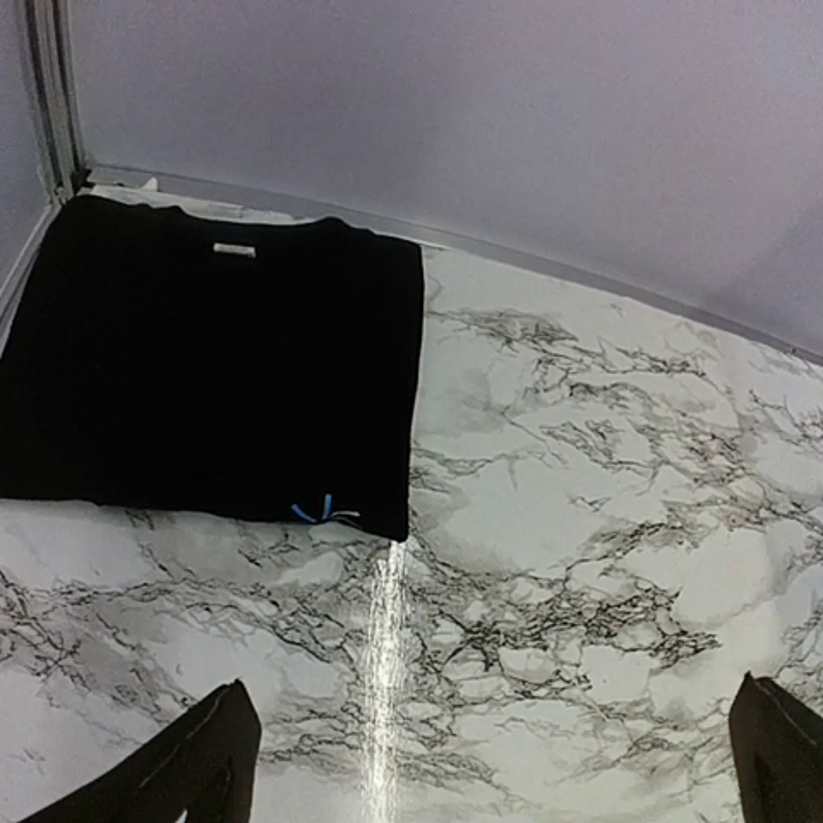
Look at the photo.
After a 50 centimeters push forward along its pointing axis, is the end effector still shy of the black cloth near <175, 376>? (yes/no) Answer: no
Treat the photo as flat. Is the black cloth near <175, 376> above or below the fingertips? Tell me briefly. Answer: In the photo, the black cloth near <175, 376> is above the fingertips.
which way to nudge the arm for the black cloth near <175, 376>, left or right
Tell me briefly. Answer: With the gripper as reference, the black cloth near <175, 376> sits to the left.
